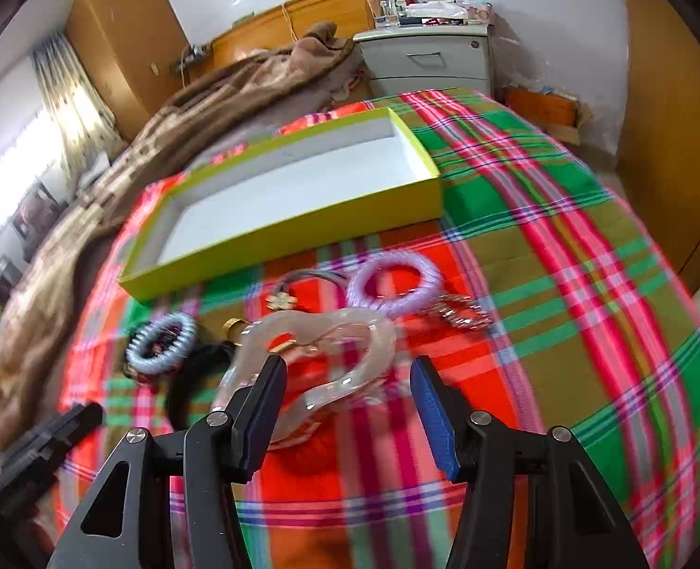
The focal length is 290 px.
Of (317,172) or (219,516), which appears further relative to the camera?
(317,172)

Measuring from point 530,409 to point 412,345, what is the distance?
0.228 feet

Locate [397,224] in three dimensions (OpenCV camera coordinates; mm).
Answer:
(32, -40, 188)

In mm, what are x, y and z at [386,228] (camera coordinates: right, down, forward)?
(24, -38, 190)

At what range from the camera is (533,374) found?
0.114 meters

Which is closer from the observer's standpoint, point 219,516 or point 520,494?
point 219,516

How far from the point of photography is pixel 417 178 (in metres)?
0.218

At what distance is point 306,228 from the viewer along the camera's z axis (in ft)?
0.594

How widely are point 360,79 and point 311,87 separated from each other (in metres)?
0.258

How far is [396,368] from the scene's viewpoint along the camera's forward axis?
0.138 metres

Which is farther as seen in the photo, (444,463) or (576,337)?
(576,337)

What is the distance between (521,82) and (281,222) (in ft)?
3.556

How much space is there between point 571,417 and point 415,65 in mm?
904

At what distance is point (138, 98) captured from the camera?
1190 millimetres

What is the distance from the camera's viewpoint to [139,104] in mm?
1235

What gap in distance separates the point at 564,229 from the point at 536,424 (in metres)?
0.132

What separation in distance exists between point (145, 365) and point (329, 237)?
14.8cm

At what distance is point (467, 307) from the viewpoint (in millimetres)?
145

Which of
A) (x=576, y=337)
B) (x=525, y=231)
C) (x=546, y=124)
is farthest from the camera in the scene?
(x=546, y=124)

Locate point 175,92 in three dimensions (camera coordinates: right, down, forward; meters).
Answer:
(-1.180, -1.313, 1.363)

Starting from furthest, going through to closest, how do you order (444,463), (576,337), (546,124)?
(546,124) → (576,337) → (444,463)

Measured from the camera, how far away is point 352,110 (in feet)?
1.105

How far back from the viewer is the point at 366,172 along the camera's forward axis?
24.0 centimetres
